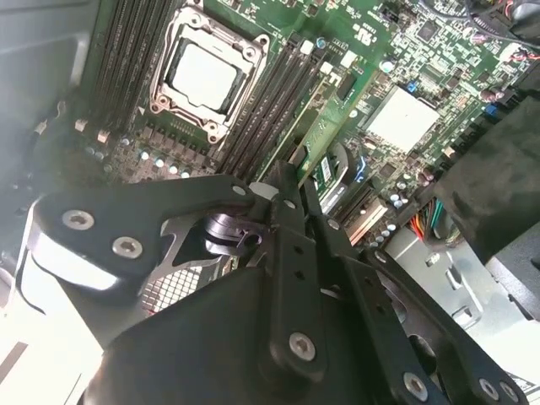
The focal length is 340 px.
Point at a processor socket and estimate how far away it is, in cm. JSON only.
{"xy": [208, 71], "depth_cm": 26.8}
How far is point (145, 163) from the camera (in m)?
0.326
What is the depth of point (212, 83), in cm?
27.3
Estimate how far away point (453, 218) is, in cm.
25.8
